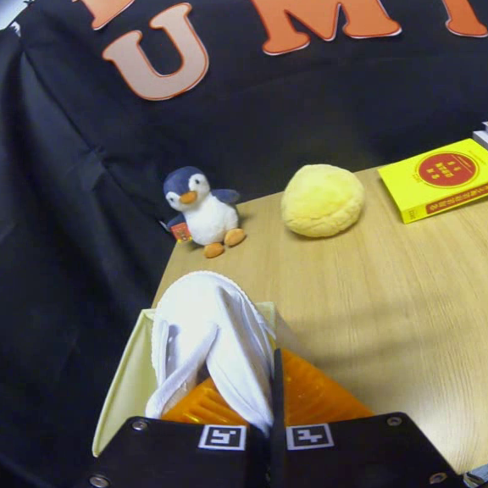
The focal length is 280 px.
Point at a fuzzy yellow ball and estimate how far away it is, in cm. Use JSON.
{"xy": [321, 200], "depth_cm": 47.9}
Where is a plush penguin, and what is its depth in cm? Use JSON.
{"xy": [204, 210], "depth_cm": 57.5}
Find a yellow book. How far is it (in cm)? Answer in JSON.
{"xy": [445, 178], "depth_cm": 45.2}
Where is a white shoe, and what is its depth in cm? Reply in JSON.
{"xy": [211, 338], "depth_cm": 12.0}
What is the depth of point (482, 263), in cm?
35.0
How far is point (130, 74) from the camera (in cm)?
58.3
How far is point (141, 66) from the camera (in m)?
0.565
